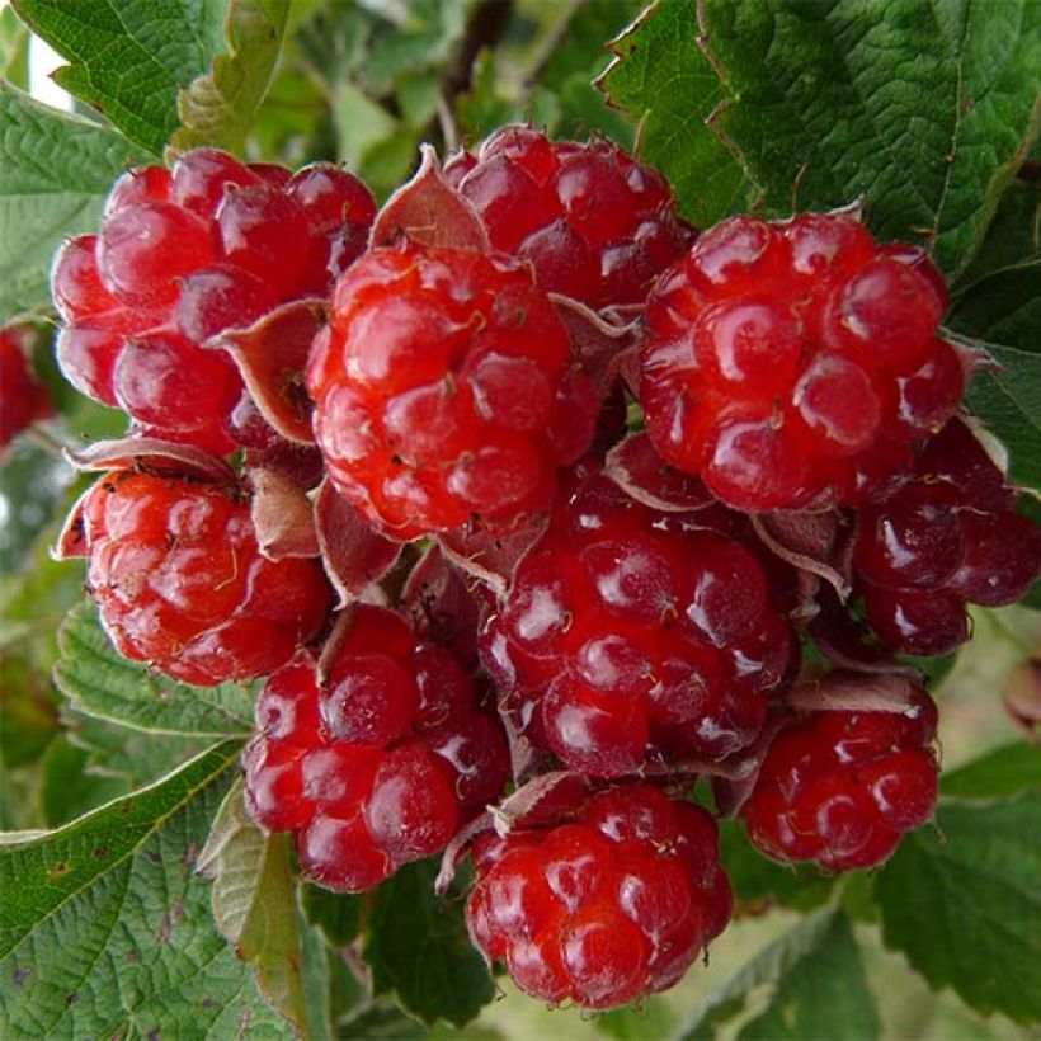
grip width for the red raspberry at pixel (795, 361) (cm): 1.3
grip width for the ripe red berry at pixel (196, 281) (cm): 1.6
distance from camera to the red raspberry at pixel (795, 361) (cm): 8.4
